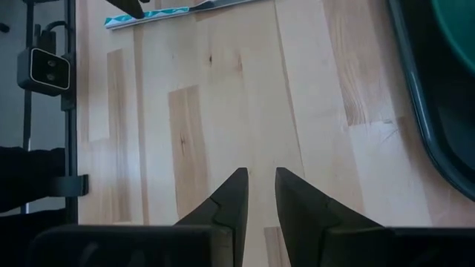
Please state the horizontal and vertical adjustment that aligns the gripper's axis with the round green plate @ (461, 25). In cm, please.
right 15 and up 7
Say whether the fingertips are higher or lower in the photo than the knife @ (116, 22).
lower
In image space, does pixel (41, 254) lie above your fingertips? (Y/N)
N
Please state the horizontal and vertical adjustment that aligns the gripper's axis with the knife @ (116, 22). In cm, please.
left 16 and up 8
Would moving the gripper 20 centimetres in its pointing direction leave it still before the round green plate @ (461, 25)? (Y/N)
N
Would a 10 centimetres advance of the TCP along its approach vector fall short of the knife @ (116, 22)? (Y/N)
Y
